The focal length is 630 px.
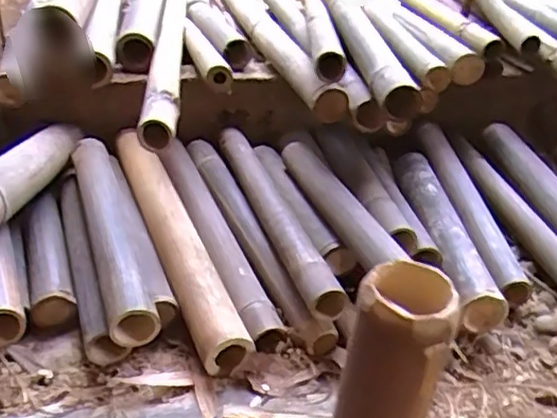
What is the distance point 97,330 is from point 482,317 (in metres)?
0.56

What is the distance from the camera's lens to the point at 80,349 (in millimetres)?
938

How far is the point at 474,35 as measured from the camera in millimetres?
1339

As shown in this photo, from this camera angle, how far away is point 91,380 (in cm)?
88.0

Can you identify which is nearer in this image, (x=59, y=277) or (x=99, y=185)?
(x=59, y=277)

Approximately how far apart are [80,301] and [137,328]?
13.1 centimetres

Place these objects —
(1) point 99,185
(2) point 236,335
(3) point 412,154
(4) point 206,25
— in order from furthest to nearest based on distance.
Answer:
1. (4) point 206,25
2. (3) point 412,154
3. (1) point 99,185
4. (2) point 236,335

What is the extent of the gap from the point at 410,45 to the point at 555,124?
43.9cm

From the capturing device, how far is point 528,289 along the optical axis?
1075 millimetres

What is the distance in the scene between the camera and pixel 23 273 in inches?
39.00

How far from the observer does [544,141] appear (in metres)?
1.47

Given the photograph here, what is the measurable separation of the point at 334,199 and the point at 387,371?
0.73 metres

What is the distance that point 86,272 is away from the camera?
0.97 m

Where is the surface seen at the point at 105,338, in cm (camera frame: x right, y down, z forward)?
(-24.3, 18.3, 90.0)

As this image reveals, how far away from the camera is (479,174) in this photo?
1274 millimetres

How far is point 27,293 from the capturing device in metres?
0.97

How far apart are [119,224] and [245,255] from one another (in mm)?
207

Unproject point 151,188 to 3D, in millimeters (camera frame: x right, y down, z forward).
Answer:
(-245, -40, 1231)

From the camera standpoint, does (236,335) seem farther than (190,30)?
No

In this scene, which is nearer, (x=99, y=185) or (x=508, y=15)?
(x=99, y=185)

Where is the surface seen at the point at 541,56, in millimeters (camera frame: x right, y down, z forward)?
(568, -328, 1353)

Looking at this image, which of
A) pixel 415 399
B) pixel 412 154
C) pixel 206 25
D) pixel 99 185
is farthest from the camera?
pixel 206 25

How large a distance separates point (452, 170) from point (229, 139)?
0.46 m
